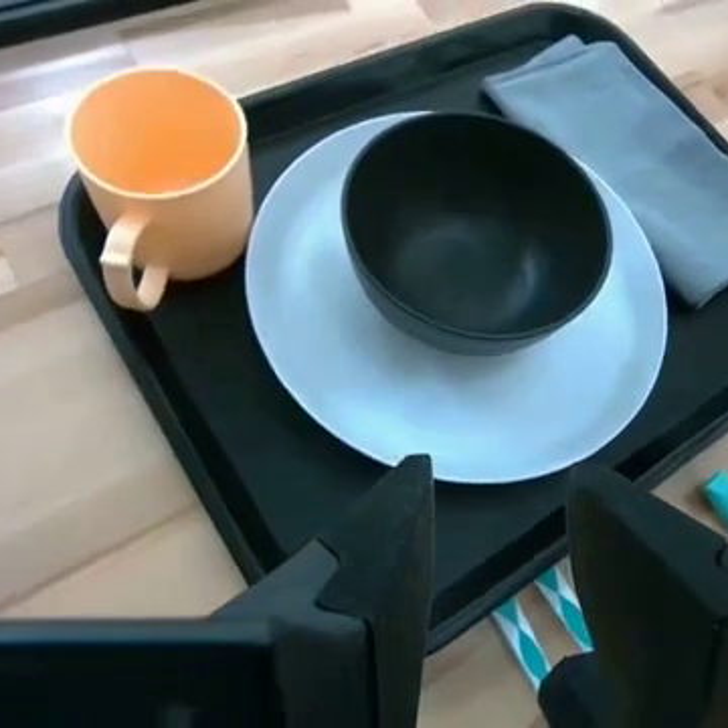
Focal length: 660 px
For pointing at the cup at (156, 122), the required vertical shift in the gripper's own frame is up.
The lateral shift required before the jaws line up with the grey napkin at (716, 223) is 185 mm right.
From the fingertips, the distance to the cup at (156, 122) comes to 339 mm.
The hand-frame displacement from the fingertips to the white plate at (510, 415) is 29 mm right, 102 mm down and 260 mm forward.
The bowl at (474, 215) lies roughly 339 mm from the fingertips.
